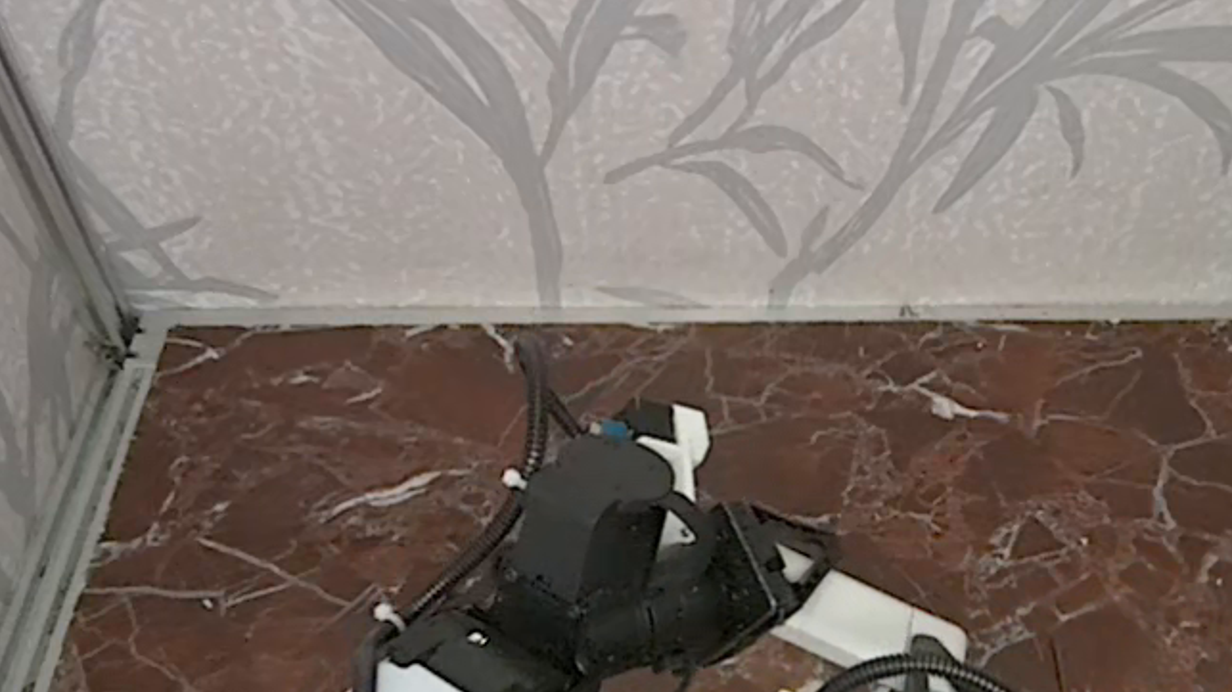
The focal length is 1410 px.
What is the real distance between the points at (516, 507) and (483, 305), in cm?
66.1
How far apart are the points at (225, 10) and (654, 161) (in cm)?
34.8
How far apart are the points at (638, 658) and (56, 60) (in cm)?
72.4
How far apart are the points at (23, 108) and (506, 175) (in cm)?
37.1
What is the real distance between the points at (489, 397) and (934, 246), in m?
0.410
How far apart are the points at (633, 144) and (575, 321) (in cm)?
18.7
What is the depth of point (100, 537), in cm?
110.7
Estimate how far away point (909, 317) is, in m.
1.276
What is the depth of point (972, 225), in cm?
122.4
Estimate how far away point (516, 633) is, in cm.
67.4
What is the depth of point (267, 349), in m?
1.241
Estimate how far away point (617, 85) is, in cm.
111.7
